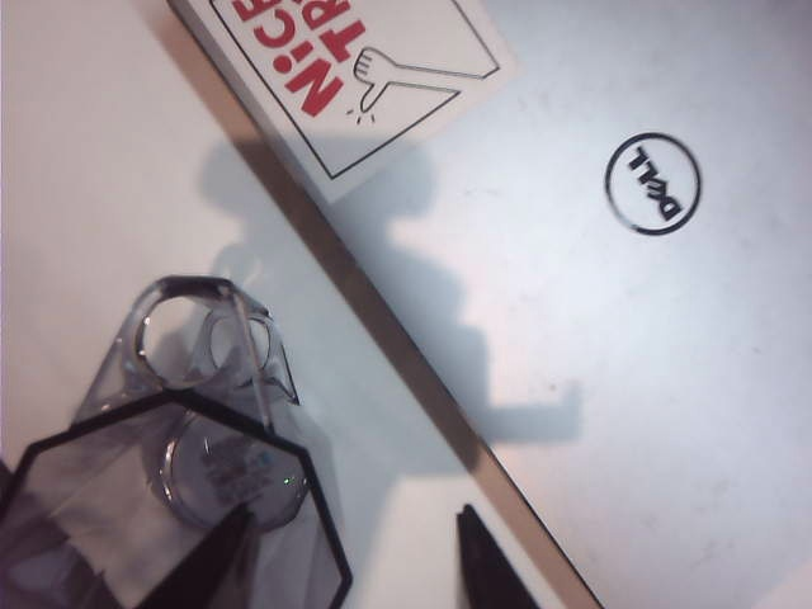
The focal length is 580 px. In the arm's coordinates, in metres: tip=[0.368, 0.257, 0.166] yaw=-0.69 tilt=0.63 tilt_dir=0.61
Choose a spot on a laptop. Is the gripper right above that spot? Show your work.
Laptop: pixel (608, 292)
Going straight down, the gripper lands at: (331, 411)
Offset right in the image ≈ 0.105 m
Offset up in the image ≈ 0.049 m
Image right, in the arm's axes = (cos(yaw), sin(yaw)) = (cos(-0.69), sin(-0.69)) = (0.771, -0.637)
Image up, in the arm's axes = (-sin(yaw), cos(yaw)) = (0.637, 0.771)
Move = offset right × image right + offset up × image up = 0.105 × (0.771, -0.637) + 0.049 × (0.637, 0.771) = (0.112, -0.029) m
Target = tip + move = (0.368, 0.257) + (0.112, -0.029) = (0.480, 0.228) m
Length of the move = √(0.112² + (-0.029)²) = 0.116 m
Lined up (within 0.02 m)? 0.116 ≥ 0.02, so no
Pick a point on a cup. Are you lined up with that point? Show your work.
Cup: pixel (176, 495)
Going straight down, the gripper lands at: (331, 411)
Offset right in the image ≈ -0.058 m
Offset up in the image ≈ -0.032 m
Image right, in the arm's axes = (cos(yaw), sin(yaw)) = (cos(-0.69), sin(-0.69)) = (0.771, -0.637)
Image up, in the arm's axes = (-sin(yaw), cos(yaw)) = (0.637, 0.771)
Move = offset right × image right + offset up × image up = -0.058 × (0.771, -0.637) + (-0.032) × (0.637, 0.771) = (-0.065, 0.012) m
Target = tip + move = (0.368, 0.257) + (-0.065, 0.012) = (0.303, 0.269) m
Length of the move = √((-0.065)² + 0.012²) = 0.066 m
Lined up (within 0.02 m)? 0.066 ≥ 0.02, so no
